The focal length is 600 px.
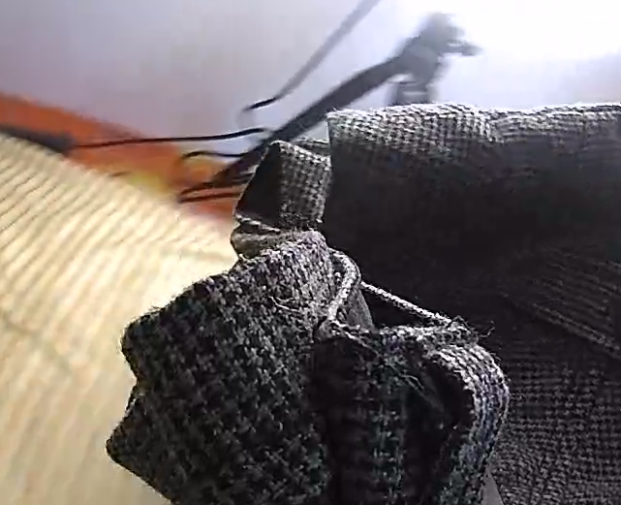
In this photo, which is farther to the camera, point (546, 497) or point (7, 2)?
point (7, 2)

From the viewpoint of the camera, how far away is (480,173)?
16.9 centimetres

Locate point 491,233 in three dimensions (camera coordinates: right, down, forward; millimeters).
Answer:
(54, -6, 172)

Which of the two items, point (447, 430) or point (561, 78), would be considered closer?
point (447, 430)

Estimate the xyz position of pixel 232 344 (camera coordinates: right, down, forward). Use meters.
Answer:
(-0.011, 0.012, 0.078)

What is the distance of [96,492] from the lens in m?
0.210

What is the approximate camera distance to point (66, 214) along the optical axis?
0.333 metres

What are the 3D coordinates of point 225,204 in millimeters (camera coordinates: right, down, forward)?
(-60, -34, 415)

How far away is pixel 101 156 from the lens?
1.336ft

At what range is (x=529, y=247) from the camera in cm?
17.7

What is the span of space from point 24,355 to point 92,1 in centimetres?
28.3

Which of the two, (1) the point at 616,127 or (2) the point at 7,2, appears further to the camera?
(2) the point at 7,2

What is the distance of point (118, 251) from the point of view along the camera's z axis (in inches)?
12.89

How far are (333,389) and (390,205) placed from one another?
0.096 m

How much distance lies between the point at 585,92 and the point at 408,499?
0.433 meters

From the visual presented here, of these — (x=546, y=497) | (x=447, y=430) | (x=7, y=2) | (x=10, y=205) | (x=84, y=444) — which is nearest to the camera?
(x=447, y=430)

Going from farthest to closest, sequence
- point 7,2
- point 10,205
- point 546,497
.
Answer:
point 7,2 → point 10,205 → point 546,497

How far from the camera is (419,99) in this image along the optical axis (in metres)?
0.357

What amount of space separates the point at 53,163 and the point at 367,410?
344 mm

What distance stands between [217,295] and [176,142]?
39.9 cm

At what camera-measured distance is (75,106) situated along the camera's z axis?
448 mm

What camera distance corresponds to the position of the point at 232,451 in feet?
0.245

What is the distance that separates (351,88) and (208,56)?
0.118 meters
